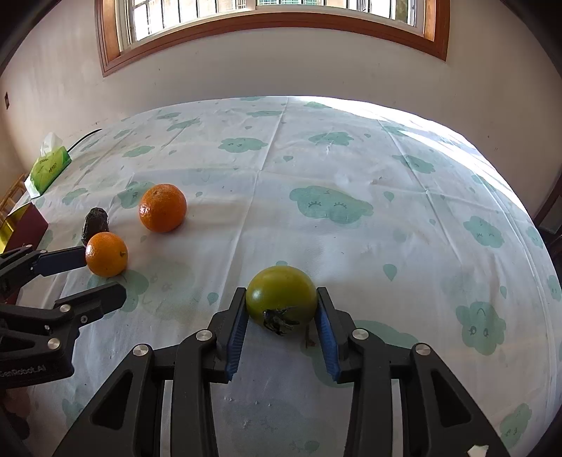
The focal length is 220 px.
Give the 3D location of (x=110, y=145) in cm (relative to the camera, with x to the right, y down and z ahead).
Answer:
(-36.9, -20.3, 32.9)

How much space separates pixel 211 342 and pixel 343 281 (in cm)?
9.0

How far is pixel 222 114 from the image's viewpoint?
0.345 meters

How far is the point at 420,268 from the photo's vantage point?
0.442ft

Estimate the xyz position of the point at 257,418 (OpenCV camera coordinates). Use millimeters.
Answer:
(-11, 91, 81)

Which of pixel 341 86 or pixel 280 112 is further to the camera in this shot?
pixel 341 86

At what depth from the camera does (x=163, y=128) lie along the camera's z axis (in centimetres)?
33.2

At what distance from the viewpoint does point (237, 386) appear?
0.304ft

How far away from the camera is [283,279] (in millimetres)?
100

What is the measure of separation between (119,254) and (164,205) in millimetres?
52

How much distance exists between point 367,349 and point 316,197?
0.455 ft

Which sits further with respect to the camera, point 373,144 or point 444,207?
point 373,144

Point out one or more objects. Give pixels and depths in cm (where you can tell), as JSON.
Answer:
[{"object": "green tomato", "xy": [274, 287], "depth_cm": 9.8}, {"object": "green tissue pack", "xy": [49, 169]}]

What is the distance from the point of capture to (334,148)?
0.803ft

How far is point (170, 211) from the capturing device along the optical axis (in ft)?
0.490

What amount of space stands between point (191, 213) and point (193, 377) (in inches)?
5.72

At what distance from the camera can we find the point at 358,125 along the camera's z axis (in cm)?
30.2

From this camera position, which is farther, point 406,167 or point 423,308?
point 406,167
